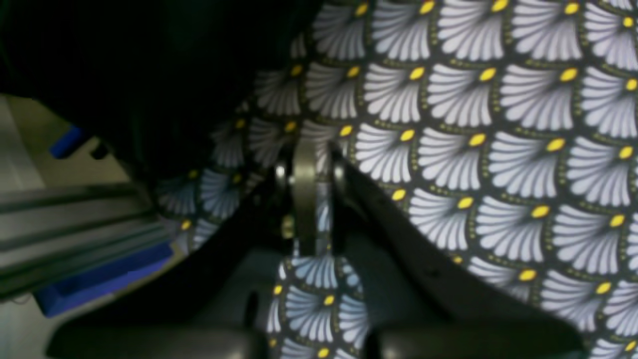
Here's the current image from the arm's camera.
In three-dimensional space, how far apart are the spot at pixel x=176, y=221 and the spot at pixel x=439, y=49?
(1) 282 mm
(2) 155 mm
2
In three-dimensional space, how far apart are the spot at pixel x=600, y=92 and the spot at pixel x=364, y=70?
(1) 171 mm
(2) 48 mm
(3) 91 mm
3
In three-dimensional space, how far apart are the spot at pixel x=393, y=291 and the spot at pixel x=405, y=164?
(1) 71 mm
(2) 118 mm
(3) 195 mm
1
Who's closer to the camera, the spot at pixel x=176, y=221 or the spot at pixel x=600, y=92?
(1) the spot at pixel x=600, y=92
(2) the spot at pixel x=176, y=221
1
